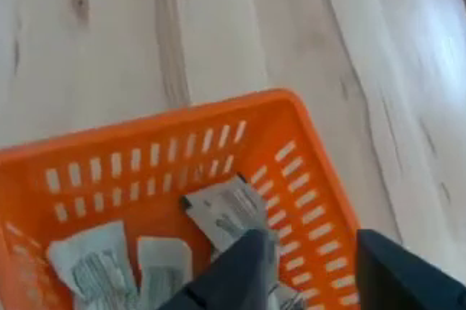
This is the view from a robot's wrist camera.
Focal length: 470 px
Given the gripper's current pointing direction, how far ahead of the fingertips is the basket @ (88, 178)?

approx. 57 millimeters

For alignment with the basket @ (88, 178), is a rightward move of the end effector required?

no

